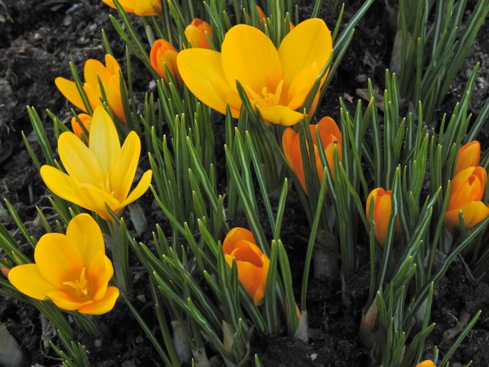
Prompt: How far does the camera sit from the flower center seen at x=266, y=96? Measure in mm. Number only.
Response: 374

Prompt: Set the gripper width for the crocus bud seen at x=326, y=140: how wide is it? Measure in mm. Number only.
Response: 25

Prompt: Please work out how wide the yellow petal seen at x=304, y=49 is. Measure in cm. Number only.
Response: 2.0

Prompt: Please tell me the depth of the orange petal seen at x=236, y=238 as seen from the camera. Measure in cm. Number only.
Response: 35.9

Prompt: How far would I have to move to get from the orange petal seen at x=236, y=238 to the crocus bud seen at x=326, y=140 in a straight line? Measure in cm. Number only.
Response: 5.9

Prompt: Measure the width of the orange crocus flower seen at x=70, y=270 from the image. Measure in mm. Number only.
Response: 40

